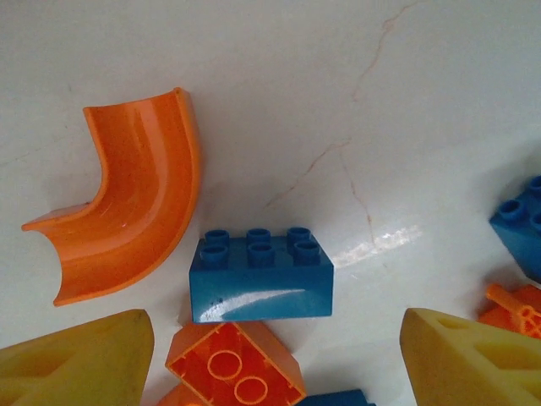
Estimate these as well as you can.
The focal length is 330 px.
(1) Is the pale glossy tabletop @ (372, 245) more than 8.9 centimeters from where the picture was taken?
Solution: Yes.
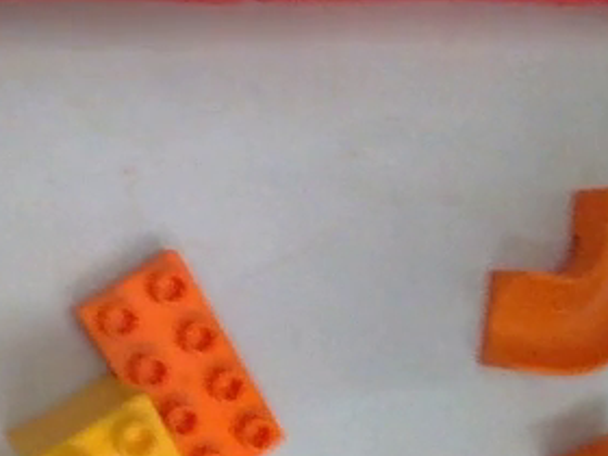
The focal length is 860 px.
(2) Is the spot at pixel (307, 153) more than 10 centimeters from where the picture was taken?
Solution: Yes.
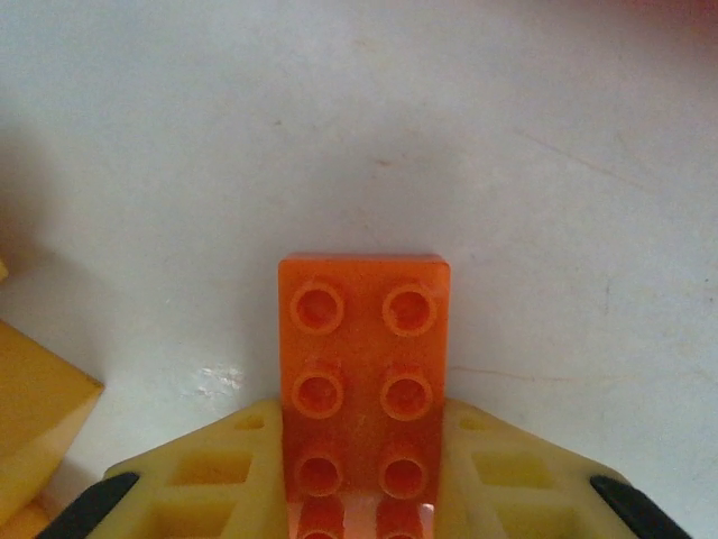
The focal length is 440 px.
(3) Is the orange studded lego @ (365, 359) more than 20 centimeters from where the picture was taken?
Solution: No.
